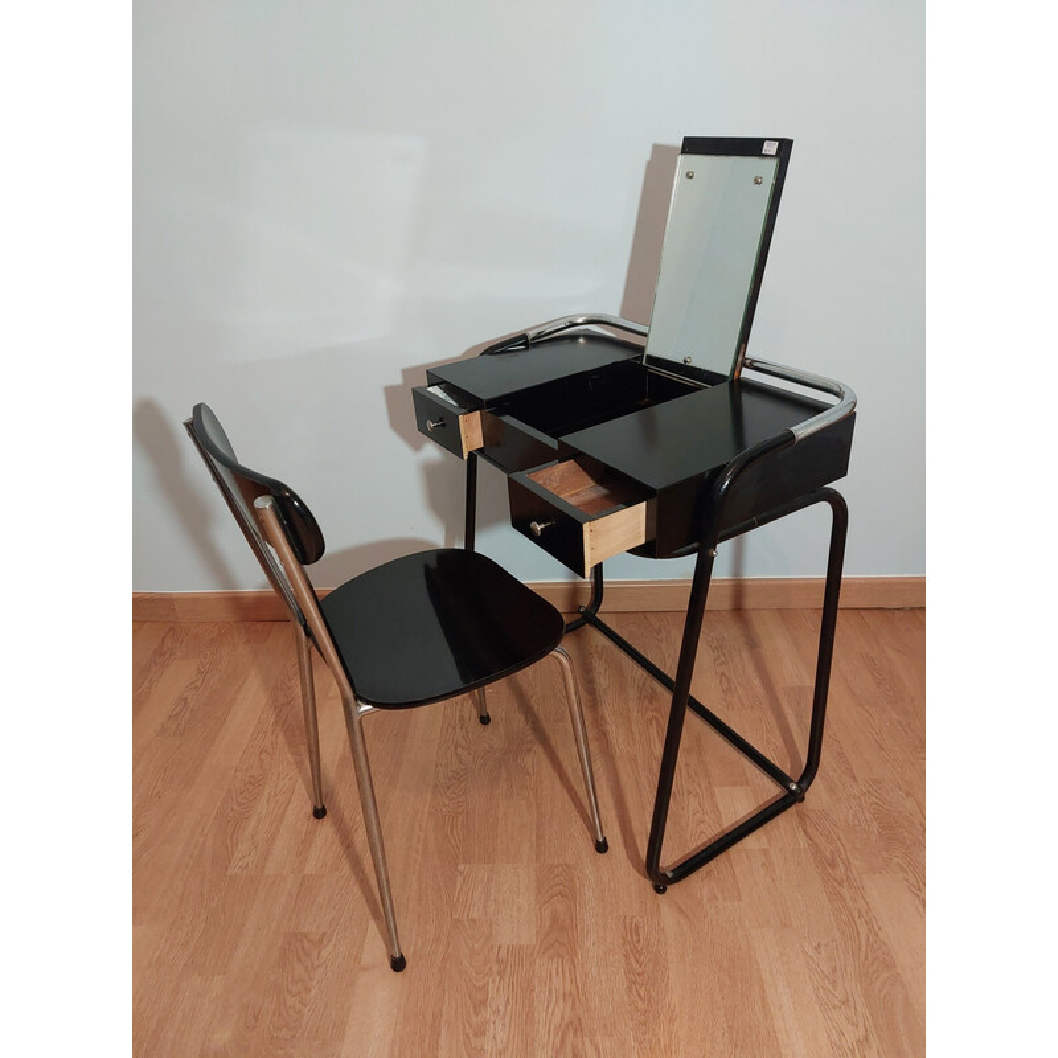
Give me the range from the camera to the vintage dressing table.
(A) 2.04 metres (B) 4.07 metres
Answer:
A
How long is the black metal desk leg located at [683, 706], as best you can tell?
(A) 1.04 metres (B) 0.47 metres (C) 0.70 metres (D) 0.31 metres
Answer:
C
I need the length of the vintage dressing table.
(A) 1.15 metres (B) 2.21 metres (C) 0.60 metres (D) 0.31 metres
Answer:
A
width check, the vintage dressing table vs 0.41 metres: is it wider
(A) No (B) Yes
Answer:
B
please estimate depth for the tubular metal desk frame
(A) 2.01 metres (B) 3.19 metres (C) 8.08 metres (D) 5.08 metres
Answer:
A
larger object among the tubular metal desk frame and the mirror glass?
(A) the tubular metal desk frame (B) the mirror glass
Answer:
A
